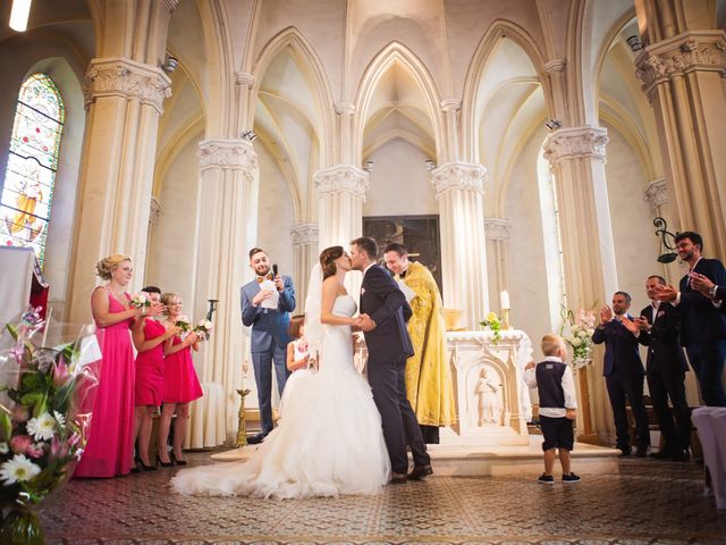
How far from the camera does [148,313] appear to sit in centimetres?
439

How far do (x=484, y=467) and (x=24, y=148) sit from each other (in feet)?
34.6

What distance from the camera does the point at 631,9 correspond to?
9781 millimetres

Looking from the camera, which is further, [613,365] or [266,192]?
[266,192]

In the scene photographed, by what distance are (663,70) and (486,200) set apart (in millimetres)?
9597

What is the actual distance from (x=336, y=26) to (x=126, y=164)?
735 centimetres

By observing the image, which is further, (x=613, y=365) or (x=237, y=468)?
(x=613, y=365)

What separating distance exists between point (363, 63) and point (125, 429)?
33.7 feet

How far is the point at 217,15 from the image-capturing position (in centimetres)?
1002

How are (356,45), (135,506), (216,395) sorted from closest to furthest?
1. (135,506)
2. (216,395)
3. (356,45)

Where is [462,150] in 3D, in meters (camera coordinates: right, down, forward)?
(2.20, -2.70, 11.91)

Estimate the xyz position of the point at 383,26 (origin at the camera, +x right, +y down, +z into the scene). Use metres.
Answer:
(0.49, -5.69, 12.47)

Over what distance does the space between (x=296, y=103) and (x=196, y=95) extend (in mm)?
2666

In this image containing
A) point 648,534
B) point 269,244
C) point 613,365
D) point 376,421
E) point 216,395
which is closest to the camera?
point 648,534

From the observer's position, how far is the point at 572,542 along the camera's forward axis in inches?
83.1

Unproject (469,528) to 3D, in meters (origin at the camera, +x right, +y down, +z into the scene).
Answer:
(0.47, 1.12, 2.36)

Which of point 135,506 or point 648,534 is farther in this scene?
point 135,506

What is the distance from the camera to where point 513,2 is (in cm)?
1146

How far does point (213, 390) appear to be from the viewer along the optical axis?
7895mm

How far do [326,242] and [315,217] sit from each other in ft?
15.7

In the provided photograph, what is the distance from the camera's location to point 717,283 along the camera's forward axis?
4305mm

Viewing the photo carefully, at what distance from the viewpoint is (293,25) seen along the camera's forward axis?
11.5 meters

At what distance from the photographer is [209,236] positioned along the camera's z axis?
8.97 metres
